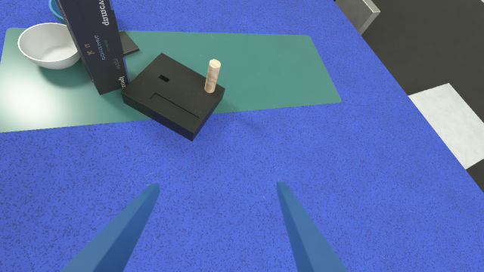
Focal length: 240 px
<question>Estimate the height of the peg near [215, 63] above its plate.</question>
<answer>6cm</answer>
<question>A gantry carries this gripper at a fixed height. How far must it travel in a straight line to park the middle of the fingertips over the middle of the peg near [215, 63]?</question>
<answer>23cm</answer>
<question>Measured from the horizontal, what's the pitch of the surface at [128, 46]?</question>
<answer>1°</answer>
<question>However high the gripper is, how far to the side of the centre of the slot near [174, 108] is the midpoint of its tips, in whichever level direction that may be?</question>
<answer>19cm</answer>
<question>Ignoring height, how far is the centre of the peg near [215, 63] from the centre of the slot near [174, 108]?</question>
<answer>7cm</answer>
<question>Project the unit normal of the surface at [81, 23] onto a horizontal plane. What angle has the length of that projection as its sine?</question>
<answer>90°</answer>
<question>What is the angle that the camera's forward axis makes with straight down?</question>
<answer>31°</answer>
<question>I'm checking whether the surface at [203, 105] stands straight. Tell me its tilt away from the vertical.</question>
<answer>90°</answer>
